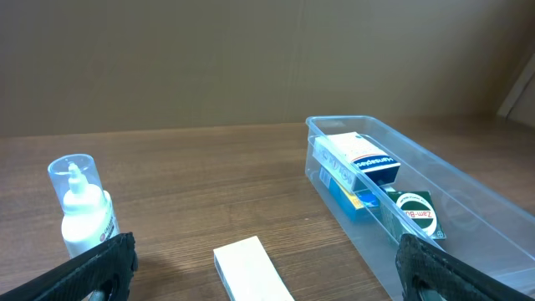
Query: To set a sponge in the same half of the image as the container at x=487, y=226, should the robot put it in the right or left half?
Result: right
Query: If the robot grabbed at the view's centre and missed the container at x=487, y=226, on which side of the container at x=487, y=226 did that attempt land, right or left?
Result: left
